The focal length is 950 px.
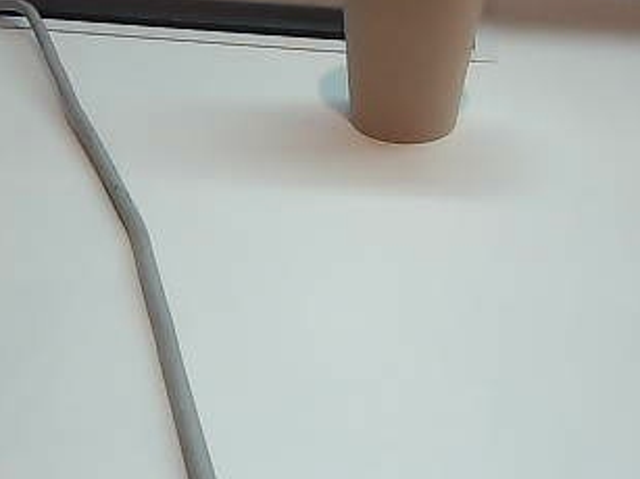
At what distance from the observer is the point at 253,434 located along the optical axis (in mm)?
287

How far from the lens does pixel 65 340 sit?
0.33 meters

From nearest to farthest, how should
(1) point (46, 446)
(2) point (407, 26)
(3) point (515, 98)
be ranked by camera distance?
(1) point (46, 446) < (2) point (407, 26) < (3) point (515, 98)

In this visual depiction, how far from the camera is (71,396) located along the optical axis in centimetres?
30.2

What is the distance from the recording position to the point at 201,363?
31.5cm

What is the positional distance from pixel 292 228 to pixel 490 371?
112mm

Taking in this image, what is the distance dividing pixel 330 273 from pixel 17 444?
5.13 inches

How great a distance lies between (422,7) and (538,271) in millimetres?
127

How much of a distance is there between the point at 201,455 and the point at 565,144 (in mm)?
255

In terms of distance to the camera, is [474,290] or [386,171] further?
[386,171]

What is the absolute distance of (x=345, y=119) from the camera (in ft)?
1.54

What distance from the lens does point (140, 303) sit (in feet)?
1.13

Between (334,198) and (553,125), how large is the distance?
12.9cm

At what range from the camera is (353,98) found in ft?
1.50

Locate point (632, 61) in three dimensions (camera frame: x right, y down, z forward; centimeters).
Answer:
(17.4, -9.9, 53.2)

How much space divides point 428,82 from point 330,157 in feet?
0.18

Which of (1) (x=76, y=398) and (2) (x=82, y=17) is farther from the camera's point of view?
(2) (x=82, y=17)

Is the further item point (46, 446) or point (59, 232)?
point (59, 232)

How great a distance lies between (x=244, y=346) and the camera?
323mm

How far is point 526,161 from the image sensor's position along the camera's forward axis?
17.16 inches

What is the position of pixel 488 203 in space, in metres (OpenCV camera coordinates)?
(0.072, -0.016, 0.405)

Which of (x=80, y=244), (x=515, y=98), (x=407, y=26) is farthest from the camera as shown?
(x=515, y=98)

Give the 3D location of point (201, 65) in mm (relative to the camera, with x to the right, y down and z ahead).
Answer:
(-65, -96, 525)
